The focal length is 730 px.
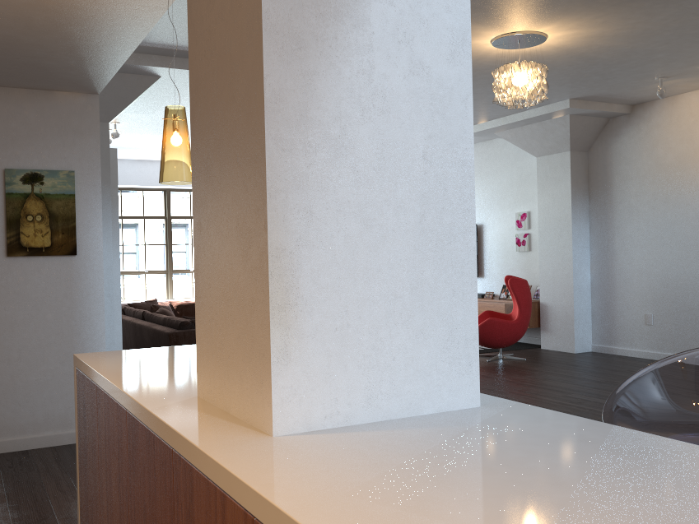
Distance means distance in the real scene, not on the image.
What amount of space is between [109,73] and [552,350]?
22.3 ft

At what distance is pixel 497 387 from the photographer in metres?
7.00

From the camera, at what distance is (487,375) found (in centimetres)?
768

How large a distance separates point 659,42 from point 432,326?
17.1 ft

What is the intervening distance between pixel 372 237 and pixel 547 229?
8.17 metres

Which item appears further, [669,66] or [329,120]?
[669,66]

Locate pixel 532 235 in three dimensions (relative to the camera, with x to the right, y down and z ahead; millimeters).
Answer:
(2556, -369, 10258)

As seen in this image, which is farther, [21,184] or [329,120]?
[21,184]

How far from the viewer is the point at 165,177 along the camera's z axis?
118 inches

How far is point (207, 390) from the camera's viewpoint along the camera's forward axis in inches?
83.2

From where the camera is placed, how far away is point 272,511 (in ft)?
4.02

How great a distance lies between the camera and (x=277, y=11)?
5.56 ft

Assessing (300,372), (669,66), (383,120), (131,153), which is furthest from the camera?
(131,153)

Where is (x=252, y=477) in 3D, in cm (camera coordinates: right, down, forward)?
(-18, 41, 137)

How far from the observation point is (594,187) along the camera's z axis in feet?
30.4

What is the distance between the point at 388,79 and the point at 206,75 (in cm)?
55

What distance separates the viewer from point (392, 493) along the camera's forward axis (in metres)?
1.26

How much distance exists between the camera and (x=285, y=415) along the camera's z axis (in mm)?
1696

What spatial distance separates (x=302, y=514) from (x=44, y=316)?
174 inches

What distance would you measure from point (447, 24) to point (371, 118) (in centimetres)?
35

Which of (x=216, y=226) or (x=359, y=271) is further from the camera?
(x=216, y=226)

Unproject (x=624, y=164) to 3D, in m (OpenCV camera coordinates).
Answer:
(3.31, -1.17, 8.83)

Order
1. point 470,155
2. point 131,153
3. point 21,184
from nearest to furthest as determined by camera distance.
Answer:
point 470,155
point 21,184
point 131,153
